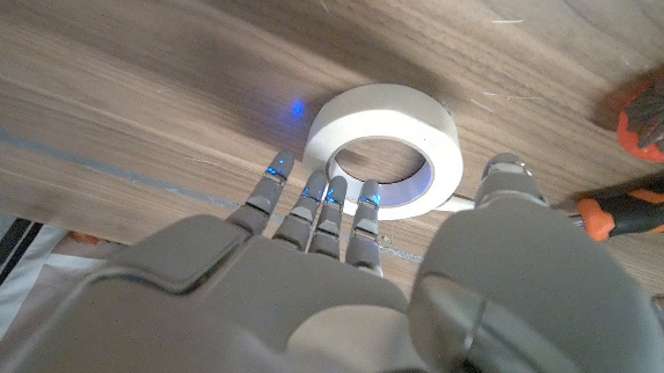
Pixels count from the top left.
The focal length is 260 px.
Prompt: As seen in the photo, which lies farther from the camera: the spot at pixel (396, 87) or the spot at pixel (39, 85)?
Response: The spot at pixel (39, 85).

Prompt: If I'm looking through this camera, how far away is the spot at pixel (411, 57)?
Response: 0.148 m.

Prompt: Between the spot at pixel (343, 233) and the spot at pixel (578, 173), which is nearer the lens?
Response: The spot at pixel (578, 173).

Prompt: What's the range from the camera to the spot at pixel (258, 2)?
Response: 0.138 m.

